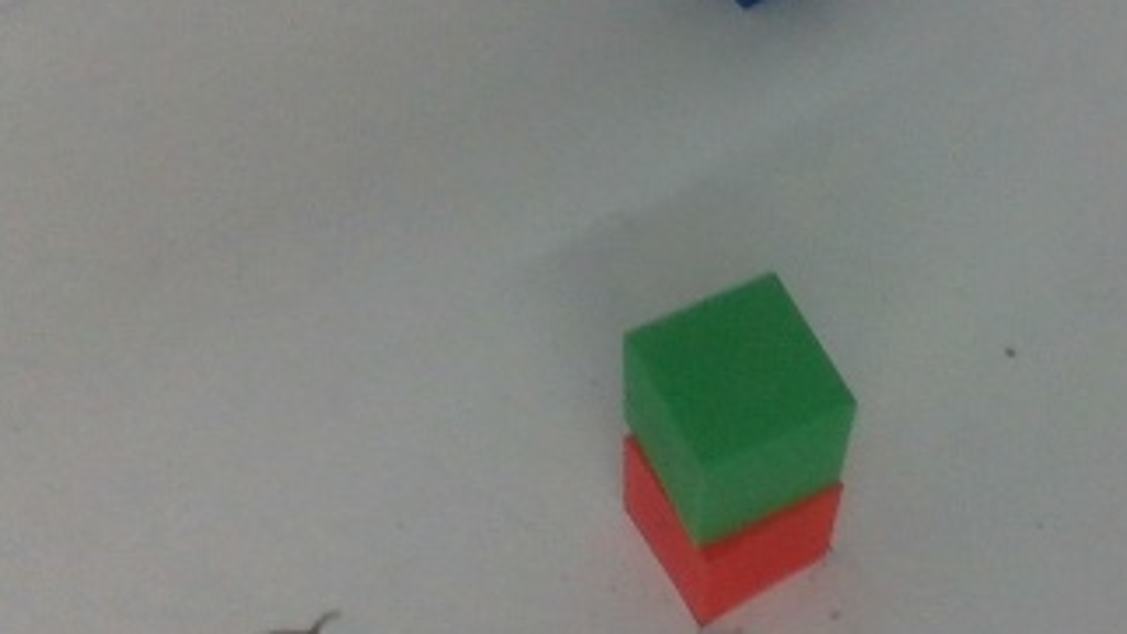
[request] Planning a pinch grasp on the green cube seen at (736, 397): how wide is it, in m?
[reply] 0.060
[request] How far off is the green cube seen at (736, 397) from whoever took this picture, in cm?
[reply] 43.3
